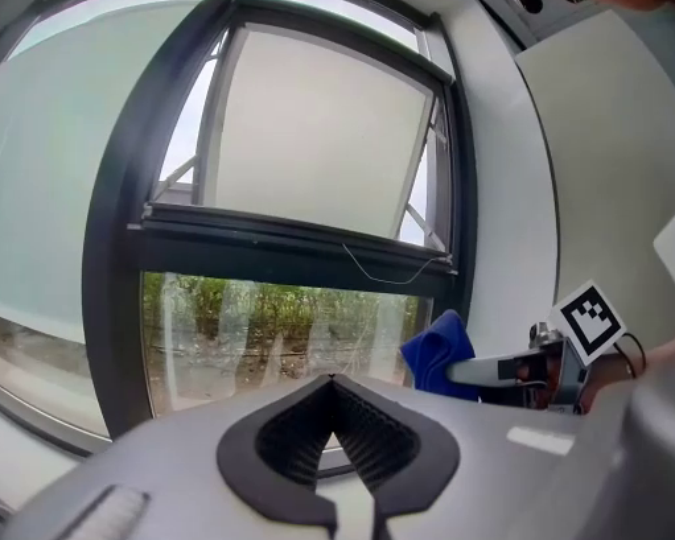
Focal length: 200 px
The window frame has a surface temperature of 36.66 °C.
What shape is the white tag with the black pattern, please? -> The tag is square.
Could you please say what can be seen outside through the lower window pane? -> Green plants and bare ground can be seen outside through the lower pane.
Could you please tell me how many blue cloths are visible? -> One blue cloth.
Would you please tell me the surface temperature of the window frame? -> The surface temperature of the window frame is 36.66 °C.
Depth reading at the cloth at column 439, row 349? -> ~8 in
